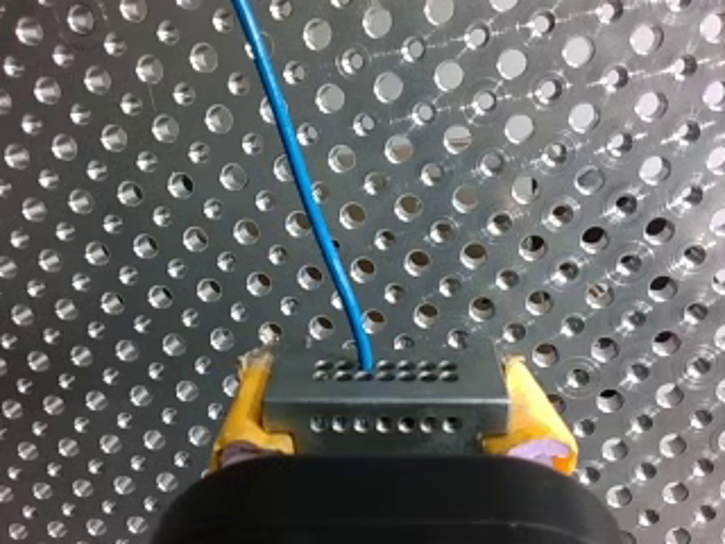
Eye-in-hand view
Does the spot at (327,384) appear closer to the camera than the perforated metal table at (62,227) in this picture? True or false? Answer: true
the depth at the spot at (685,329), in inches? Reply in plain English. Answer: From the lens, the spot at (685,329) is about 9.2 inches away.
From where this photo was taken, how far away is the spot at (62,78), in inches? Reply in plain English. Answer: The spot at (62,78) appears at a camera distance of 9.6 inches.
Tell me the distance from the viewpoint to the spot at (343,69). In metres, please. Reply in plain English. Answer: The depth of the spot at (343,69) is 0.227 metres.
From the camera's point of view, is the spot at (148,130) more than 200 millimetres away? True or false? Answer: true
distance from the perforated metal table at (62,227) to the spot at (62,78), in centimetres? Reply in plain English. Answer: Between the perforated metal table at (62,227) and the spot at (62,78), the distance is 5.5 centimetres.
